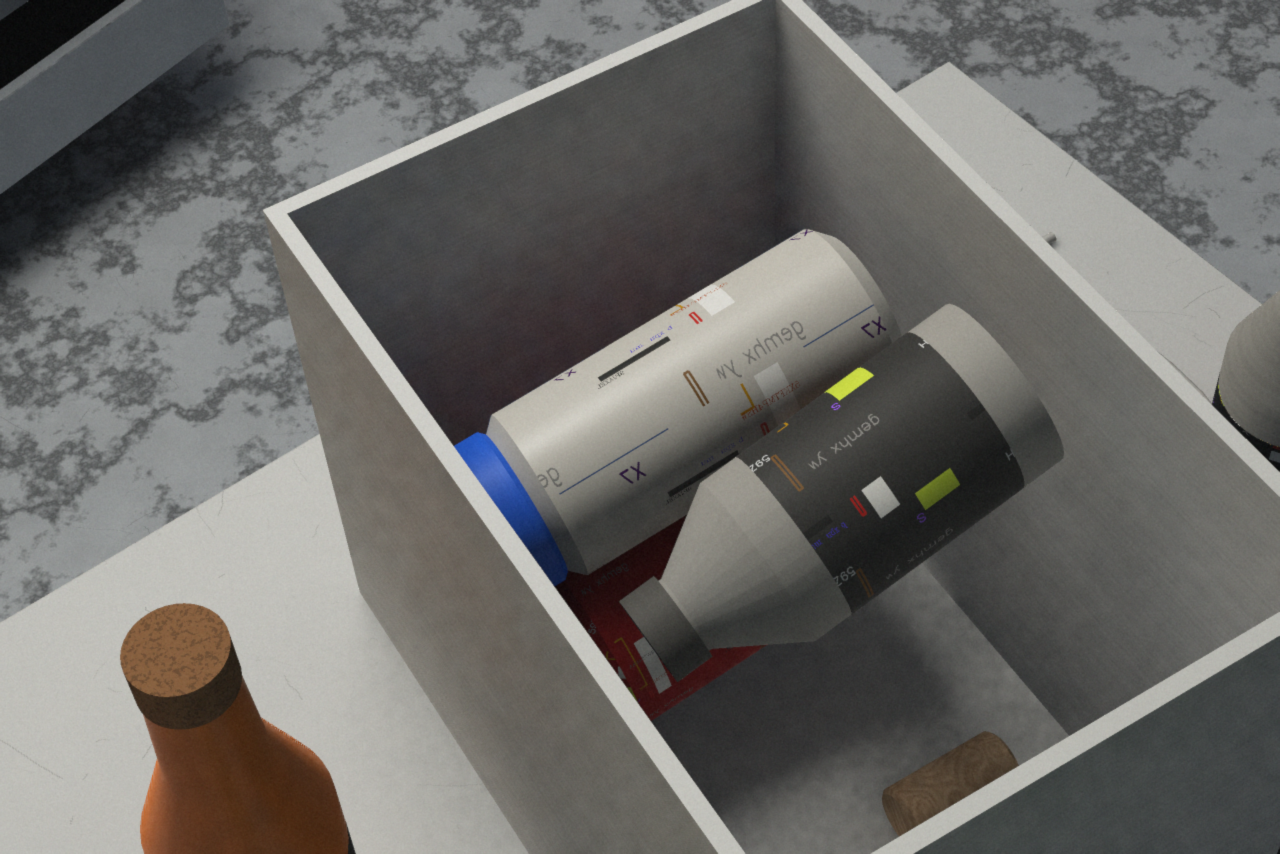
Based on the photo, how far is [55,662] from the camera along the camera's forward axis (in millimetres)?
883

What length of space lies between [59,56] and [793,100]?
1156mm

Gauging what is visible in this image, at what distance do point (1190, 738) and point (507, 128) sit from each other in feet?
0.983

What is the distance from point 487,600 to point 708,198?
215 millimetres

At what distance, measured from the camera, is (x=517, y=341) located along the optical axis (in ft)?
2.731

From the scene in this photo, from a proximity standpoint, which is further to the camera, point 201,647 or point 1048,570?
point 1048,570

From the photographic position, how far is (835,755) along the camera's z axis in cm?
83.8

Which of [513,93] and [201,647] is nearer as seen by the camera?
[201,647]

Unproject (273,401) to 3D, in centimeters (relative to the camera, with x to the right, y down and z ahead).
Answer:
(-30.1, -2.1, 184.2)

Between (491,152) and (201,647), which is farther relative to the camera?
(491,152)

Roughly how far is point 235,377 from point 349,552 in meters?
0.980

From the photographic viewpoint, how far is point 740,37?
2.571 ft

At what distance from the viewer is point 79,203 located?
1.994 m

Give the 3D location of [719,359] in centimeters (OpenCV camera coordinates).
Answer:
(2.6, -2.2, 72.4)

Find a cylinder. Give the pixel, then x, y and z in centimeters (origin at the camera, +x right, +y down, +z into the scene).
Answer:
(946, 781), at (10.9, 12.7, 80.1)

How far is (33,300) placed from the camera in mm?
1924

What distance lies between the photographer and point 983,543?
83.0cm

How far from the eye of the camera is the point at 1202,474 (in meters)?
0.669
